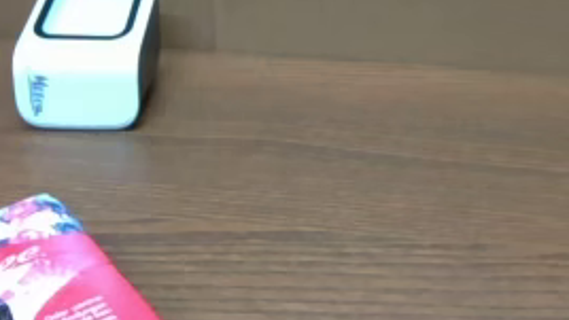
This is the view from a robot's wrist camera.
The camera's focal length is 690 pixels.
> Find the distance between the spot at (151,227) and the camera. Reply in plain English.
That's 42.4 cm.
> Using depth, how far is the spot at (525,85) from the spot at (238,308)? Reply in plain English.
35.3 cm
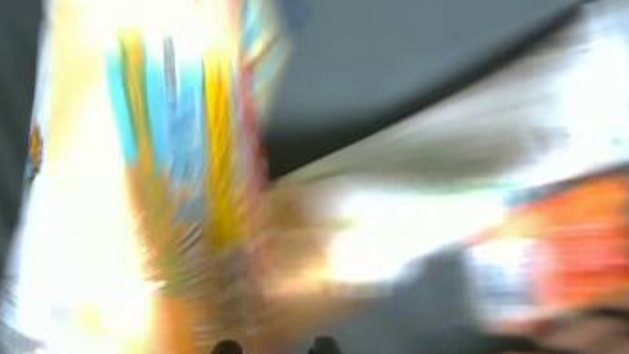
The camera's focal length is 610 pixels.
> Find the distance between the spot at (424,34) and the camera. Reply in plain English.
That's 27.1 cm.
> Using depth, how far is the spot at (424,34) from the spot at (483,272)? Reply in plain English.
10.5 cm
